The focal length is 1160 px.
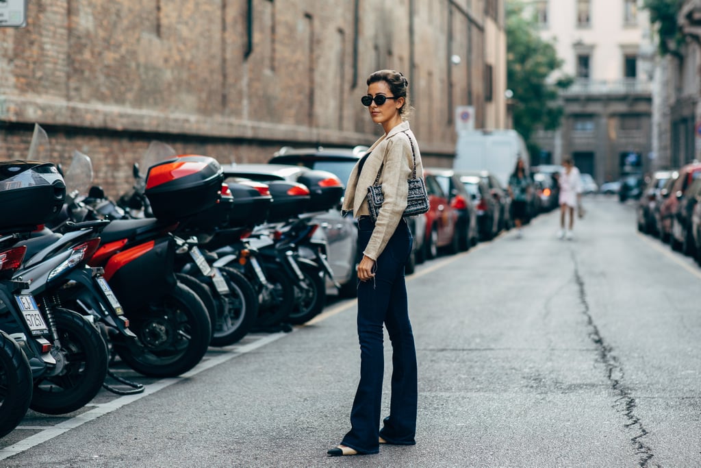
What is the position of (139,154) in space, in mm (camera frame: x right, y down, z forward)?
(-3193, -1205, 17531)

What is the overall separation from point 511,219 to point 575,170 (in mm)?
5269

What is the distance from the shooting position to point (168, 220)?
8008 millimetres

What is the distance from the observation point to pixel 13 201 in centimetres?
620

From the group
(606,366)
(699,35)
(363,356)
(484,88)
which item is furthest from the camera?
(484,88)

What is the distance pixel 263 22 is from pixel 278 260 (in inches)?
561

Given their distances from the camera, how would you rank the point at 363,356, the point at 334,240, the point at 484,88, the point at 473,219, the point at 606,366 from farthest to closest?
the point at 484,88 → the point at 473,219 → the point at 334,240 → the point at 606,366 → the point at 363,356

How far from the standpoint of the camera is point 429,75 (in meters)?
44.3

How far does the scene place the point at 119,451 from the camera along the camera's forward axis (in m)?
5.73

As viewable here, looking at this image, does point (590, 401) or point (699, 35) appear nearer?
point (590, 401)

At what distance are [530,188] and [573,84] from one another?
4311cm

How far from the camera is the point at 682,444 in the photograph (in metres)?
5.78

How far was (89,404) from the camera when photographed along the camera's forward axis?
7062 millimetres

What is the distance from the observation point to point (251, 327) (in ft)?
31.2

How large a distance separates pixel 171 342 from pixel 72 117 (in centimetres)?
821

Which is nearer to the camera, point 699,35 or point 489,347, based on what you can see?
point 489,347

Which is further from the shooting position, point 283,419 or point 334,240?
point 334,240

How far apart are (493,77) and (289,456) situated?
5626 cm

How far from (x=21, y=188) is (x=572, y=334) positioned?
5438 millimetres

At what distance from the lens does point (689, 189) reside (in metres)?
20.1

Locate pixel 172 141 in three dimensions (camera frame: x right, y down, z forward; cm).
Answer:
(-292, -152, 1895)

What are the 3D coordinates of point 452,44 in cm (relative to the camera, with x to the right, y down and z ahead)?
(429, -797, 4875)

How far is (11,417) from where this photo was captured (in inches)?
227
